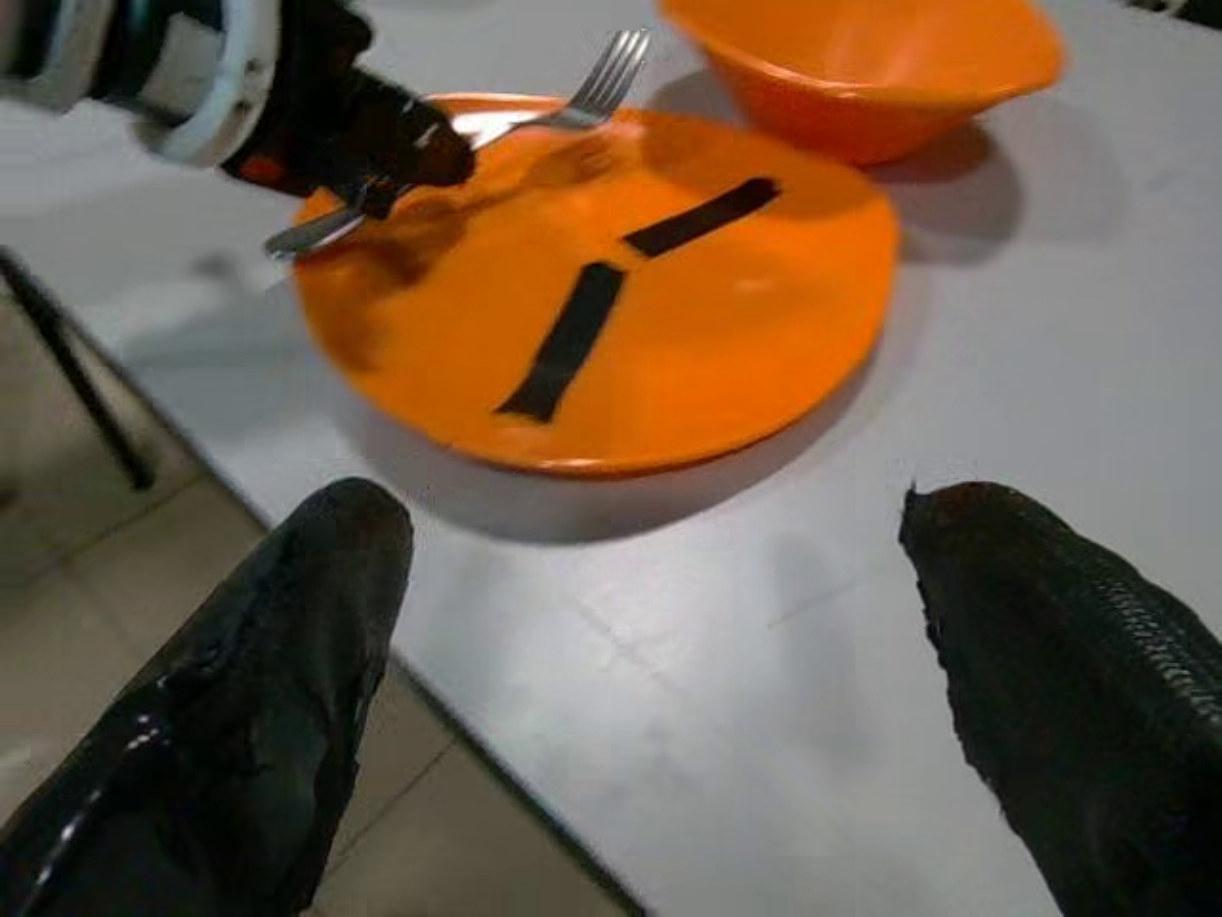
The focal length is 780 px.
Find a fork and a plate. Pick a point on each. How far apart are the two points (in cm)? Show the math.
Fork: pixel (592, 106), depth ≈ 34.4 cm
Plate: pixel (642, 291), depth ≈ 27.8 cm
Difference in the image plane ≈ 9.9 cm
Depth difference = 34.4 - 27.8 = 6.6 cm
Total distance = sqrt(difference in the image plane^2 + depth difference^2) = sqrt(9.9^2 + 6.6^2) = 11.9 cm
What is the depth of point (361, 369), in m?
0.236
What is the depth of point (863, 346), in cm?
25.1
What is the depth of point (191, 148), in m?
0.208
